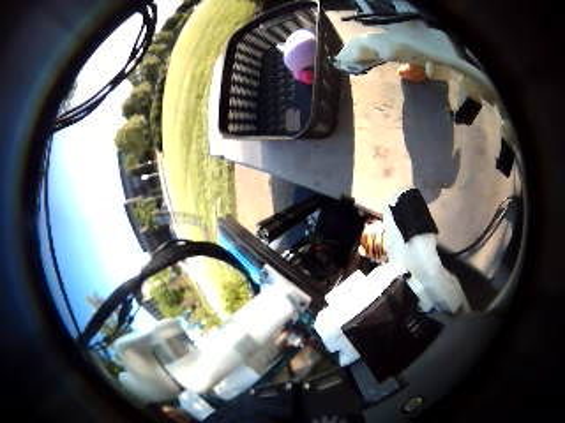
Which of the two, the spot at column 191, row 148 or the spot at column 205, row 97, is further from the camera? spot at column 191, row 148
closest to cam between the spot at column 253, row 261 and the spot at column 200, row 145? spot at column 253, row 261
What's the camera's distance to the spot at column 306, row 120? [cm] Digits only. 30
Work out which of the spot at column 249, row 196 and the spot at column 279, row 277 is closer to the camera. spot at column 279, row 277
In the actual world, the spot at column 253, row 261 is how far from the spot at column 200, row 145? [cm] Digits only. 264
Estimate the distance that separates the spot at column 249, row 196 and the spot at column 306, row 120. [cm] Digits only. 131
